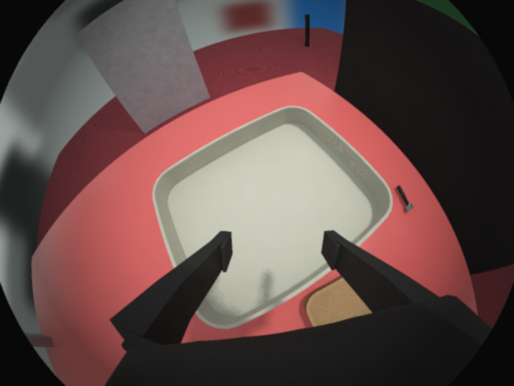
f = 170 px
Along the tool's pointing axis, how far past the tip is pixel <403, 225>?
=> Estimated 10.4 centimetres.
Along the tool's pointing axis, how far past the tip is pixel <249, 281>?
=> Estimated 8.4 centimetres.
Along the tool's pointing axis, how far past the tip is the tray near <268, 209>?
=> Estimated 14.3 centimetres.
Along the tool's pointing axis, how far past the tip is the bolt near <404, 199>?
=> Estimated 12.1 centimetres.
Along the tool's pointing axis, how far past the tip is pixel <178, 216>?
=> Estimated 14.7 centimetres.
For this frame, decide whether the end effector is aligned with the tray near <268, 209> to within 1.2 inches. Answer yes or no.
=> Yes.
